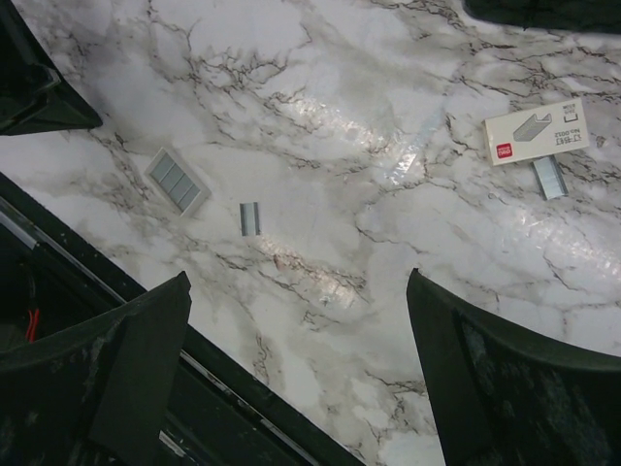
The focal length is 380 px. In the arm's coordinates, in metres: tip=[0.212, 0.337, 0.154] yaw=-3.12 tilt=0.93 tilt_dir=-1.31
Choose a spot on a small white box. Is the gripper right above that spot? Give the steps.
Small white box: pixel (546, 130)
Spot straight below the gripper: (361, 265)
Error right in the picture ≈ 0.118 m
Error up in the picture ≈ 0.084 m
Picture right, in the arm's axes = (cos(yaw), sin(yaw)) = (cos(-3.12), sin(-3.12)) = (-1.000, -0.022)
Picture up, in the arm's axes = (-sin(yaw), cos(yaw)) = (0.022, -1.000)
Move = error right × picture right + error up × picture up = 0.118 × (-1.000, -0.022) + 0.084 × (0.022, -1.000) = (-0.116, -0.087) m
Goal = tip + move = (0.212, 0.337) + (-0.116, -0.087) = (0.096, 0.250) m
Length of the move = √((-0.116)² + (-0.087)²) = 0.145 m
Lined up (within 0.02 m)? 0.145 ≥ 0.02, so no
